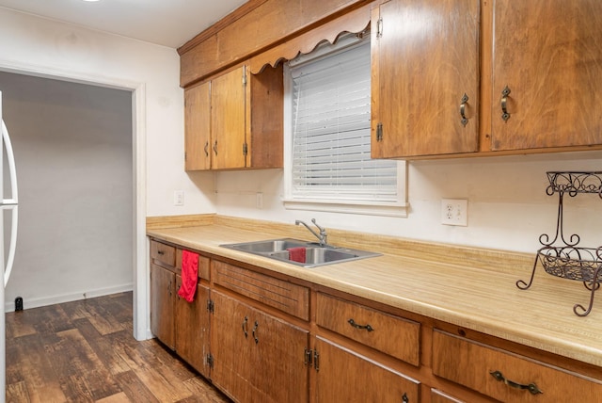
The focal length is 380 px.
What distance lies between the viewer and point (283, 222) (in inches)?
104

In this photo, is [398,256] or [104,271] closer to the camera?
[398,256]

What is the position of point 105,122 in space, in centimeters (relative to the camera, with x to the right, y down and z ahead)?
(-210, -85, 414)

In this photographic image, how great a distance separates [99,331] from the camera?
10.4 feet

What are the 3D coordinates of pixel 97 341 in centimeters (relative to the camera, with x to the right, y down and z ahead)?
(-158, 108, 298)

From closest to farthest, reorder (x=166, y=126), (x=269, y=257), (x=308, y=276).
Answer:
(x=308, y=276)
(x=269, y=257)
(x=166, y=126)

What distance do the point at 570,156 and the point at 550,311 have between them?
2.01 ft

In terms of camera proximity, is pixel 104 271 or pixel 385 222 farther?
pixel 104 271

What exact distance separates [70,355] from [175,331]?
0.81 m

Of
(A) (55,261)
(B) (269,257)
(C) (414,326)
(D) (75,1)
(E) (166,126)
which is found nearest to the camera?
(C) (414,326)

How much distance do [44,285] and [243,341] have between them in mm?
2939

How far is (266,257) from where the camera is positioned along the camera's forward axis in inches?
71.1

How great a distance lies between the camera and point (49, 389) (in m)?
2.28

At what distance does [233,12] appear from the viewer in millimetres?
2490

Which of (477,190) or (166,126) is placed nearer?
(477,190)

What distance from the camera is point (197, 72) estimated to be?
2959mm

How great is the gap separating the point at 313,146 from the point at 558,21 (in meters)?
1.56

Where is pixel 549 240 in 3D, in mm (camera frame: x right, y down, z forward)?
(917, 144, 1419)

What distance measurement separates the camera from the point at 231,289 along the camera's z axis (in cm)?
202

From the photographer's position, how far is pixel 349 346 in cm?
139

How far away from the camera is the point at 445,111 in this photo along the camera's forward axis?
1.37 metres

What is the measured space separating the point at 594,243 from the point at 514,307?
50 centimetres

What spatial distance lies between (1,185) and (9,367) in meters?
1.52
